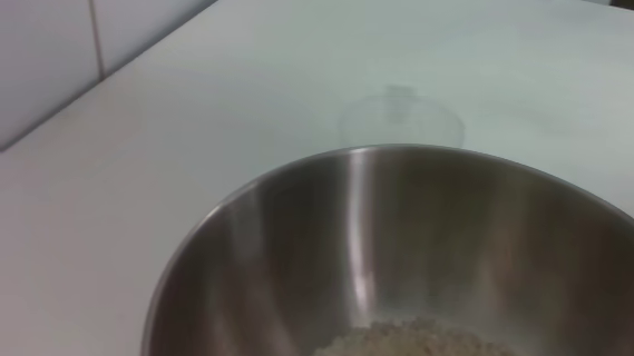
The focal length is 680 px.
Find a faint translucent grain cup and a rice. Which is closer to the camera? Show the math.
Faint translucent grain cup: at (401, 117), depth ≈ 52.2 cm
Rice: at (423, 350), depth ≈ 34.2 cm
Compare the depths: 34.2 < 52.2
Closer: rice
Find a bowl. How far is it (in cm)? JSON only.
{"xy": [368, 246], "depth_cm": 34.8}
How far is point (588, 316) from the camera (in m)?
0.32
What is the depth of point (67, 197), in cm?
42.1
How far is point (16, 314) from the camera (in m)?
0.35
